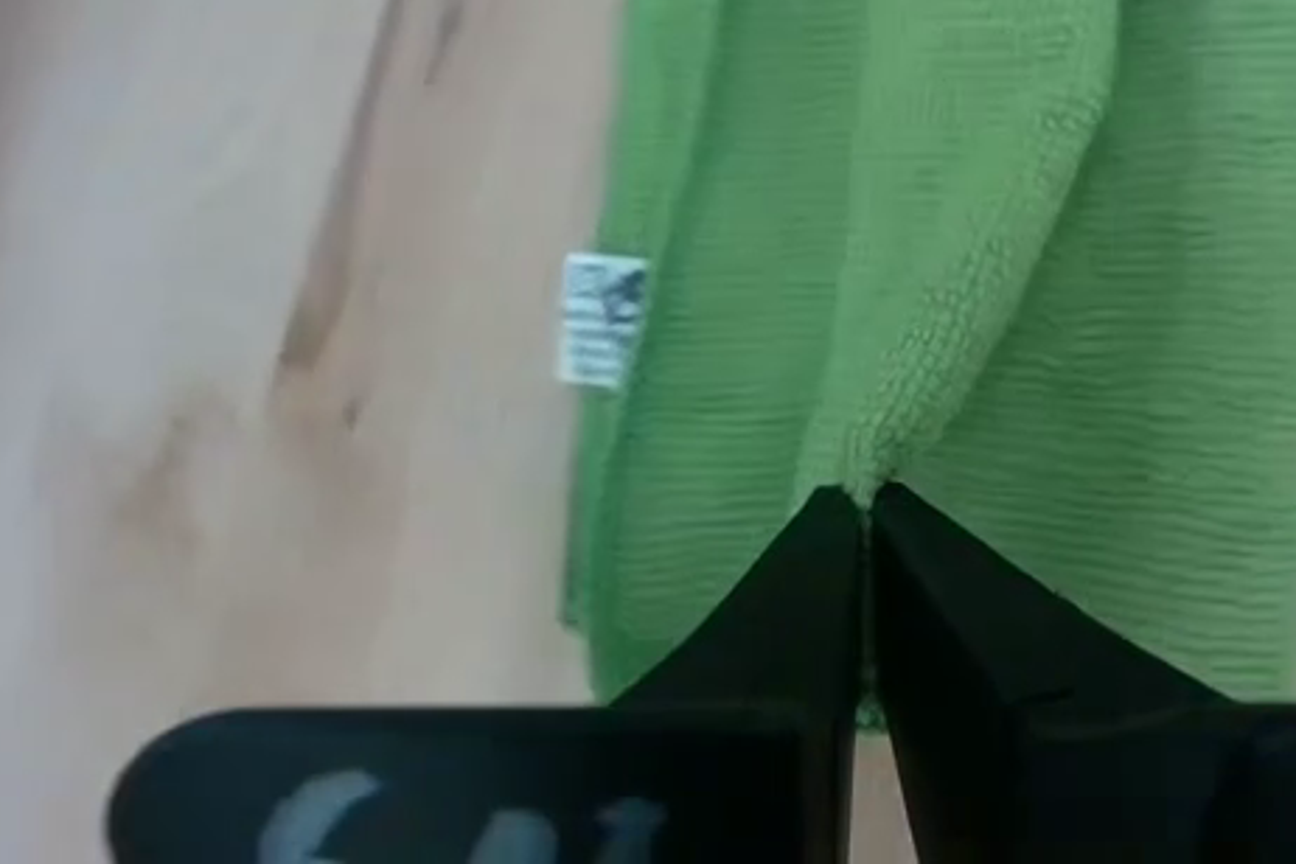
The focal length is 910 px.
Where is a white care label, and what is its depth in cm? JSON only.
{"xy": [604, 276], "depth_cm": 14.2}
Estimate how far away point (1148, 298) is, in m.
0.126
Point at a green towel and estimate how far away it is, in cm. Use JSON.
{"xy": [977, 189], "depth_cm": 12.2}
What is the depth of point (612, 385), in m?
0.141
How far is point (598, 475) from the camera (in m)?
0.141
